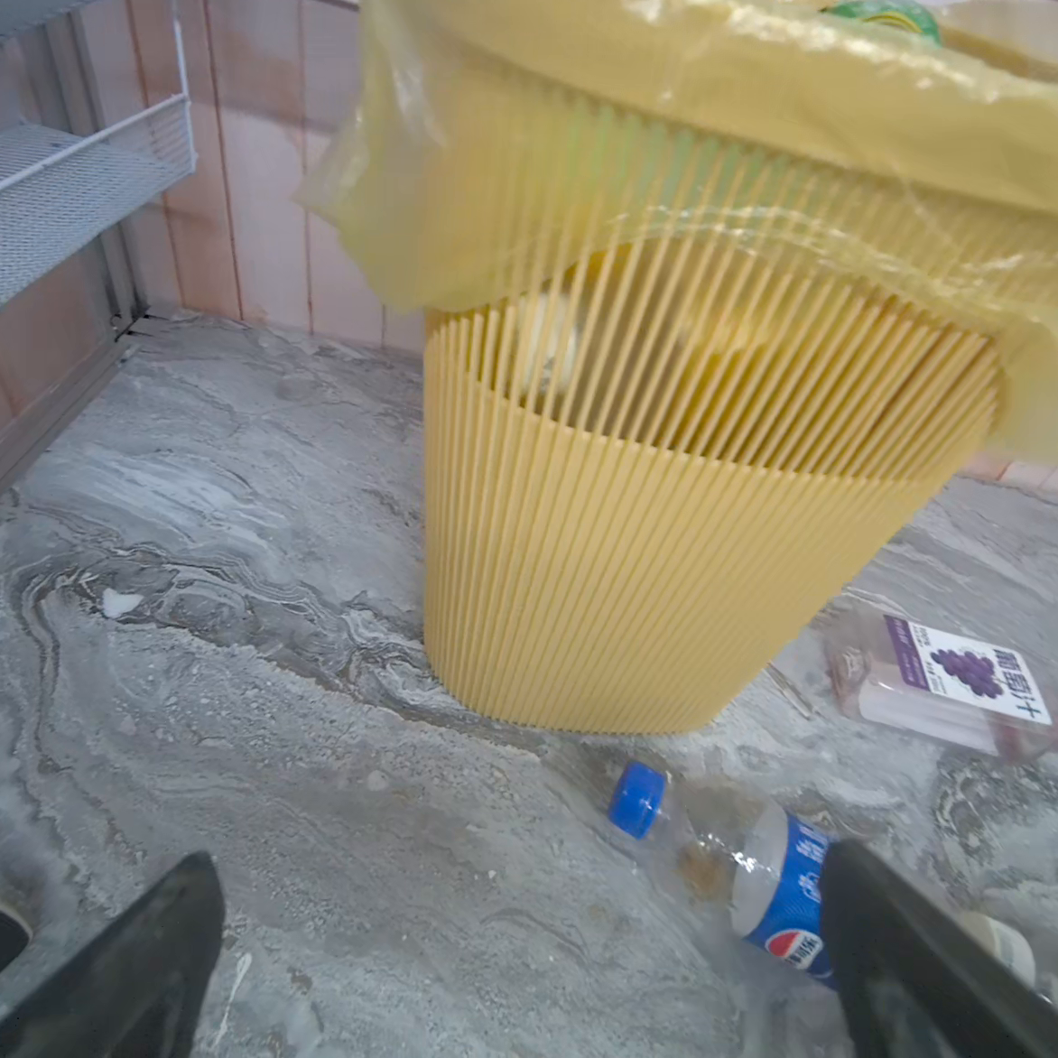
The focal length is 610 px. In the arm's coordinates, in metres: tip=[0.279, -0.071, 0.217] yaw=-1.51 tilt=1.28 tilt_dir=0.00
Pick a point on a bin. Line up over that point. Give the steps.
Bin: pixel (787, 251)
Where the gripper would land: below the image
Offset right in the image: about 0.057 m
Offset up in the image: about 0.115 m
Image right, in the arm's axes = (cos(yaw), sin(yaw)) = (cos(-1.51), sin(-1.51)) = (0.061, -0.998)
Image up, in the arm's axes = (-sin(yaw), cos(yaw)) = (0.998, 0.061)
Move = offset right * image right + offset up * image up = 0.057 * (0.061, -0.998) + 0.115 * (0.998, 0.061) = (0.118, -0.050) m
Target = tip + move = (0.279, -0.071) + (0.118, -0.050) = (0.397, -0.121) m
Length of the move = sqrt(0.118^2 + (-0.050)^2) = 0.128 m
Lined up already (within 0.02 m)? 0.128 >= 0.02, so no
